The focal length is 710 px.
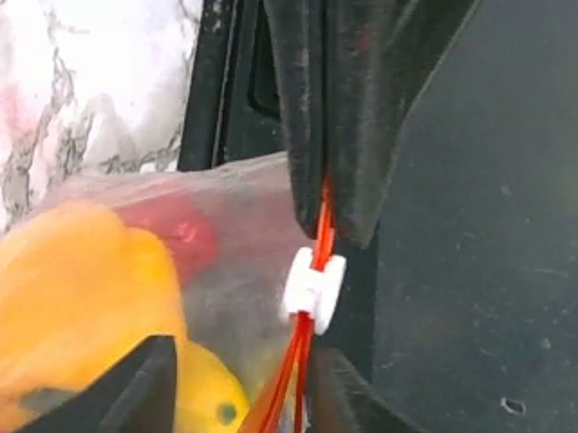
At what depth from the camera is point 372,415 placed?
101 mm

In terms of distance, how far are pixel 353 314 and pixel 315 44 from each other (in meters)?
0.354

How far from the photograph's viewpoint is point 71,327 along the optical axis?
0.713 feet

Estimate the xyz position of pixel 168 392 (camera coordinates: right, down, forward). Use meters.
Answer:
(-0.023, 0.034, 0.134)

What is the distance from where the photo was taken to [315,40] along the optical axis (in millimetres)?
125

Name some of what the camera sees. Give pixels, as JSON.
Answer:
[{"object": "zipper", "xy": [295, 414]}]

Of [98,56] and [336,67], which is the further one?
[98,56]

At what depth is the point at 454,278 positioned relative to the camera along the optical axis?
1.712 feet

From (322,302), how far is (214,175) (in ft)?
0.938

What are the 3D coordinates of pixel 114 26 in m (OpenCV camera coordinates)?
(-0.104, -0.113, 0.428)

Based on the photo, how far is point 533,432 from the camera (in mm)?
526

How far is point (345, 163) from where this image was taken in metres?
0.130

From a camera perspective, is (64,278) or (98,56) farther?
(98,56)

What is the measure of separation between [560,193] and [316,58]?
21.21 inches

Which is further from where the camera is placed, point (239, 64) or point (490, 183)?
point (490, 183)

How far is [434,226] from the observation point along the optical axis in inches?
20.61

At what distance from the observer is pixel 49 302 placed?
0.225 metres

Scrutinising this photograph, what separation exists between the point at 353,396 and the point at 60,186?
302 millimetres
